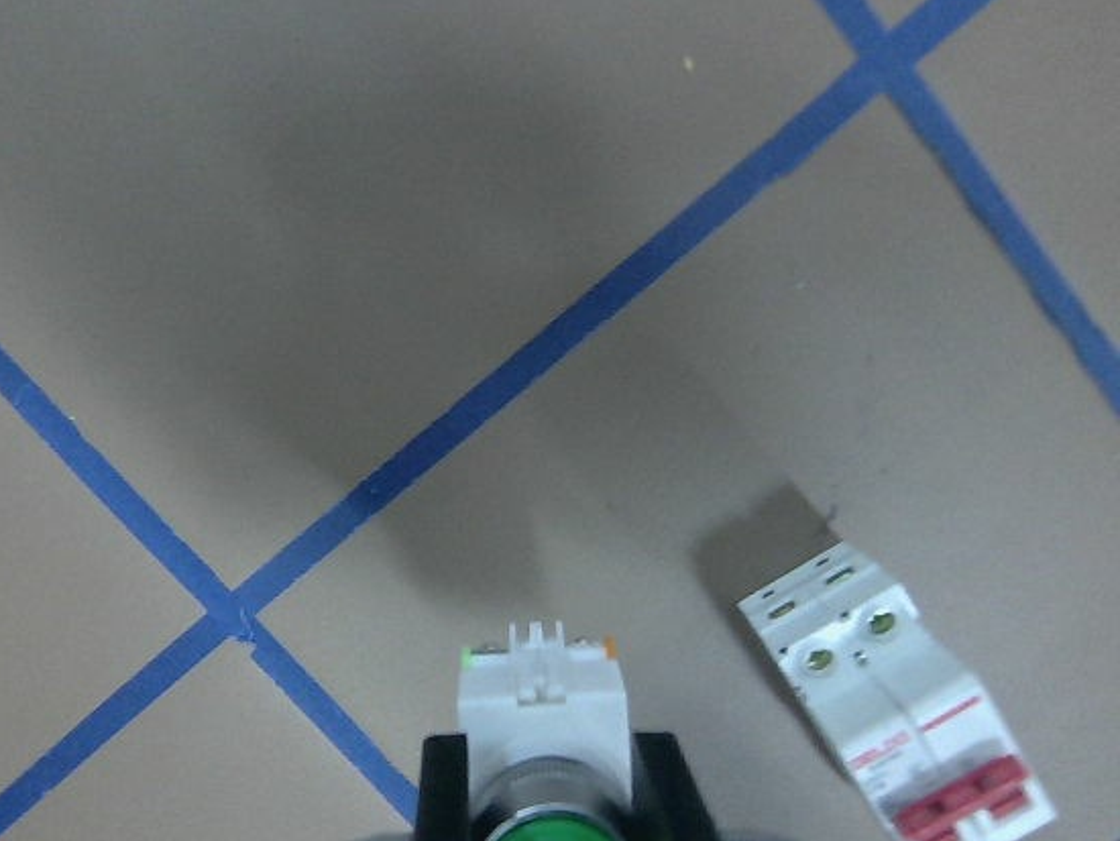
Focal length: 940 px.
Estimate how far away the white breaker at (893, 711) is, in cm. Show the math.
Actual span ≈ 3.7 cm
Opposite edges: (835, 751), (962, 666)
Span in the image = √((962 - 835)² + (751 - 666)²) = 153 px
Depth = focal length × actual span / span in the image = 940 × 3.7 / 153 = 22.7 cm
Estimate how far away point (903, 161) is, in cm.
26.1
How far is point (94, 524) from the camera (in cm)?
28.7
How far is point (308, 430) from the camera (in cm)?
28.1
